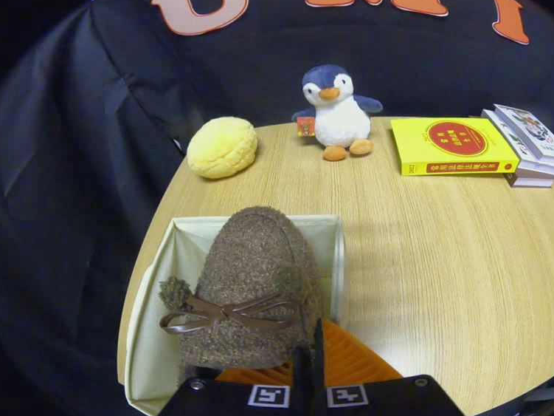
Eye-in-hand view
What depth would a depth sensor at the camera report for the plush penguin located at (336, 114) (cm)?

43.9 cm.

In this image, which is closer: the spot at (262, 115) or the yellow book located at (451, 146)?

The yellow book located at (451, 146).

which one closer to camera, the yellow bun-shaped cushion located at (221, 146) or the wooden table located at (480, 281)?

The wooden table.

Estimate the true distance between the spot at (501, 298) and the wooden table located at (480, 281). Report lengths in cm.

5.3 cm.

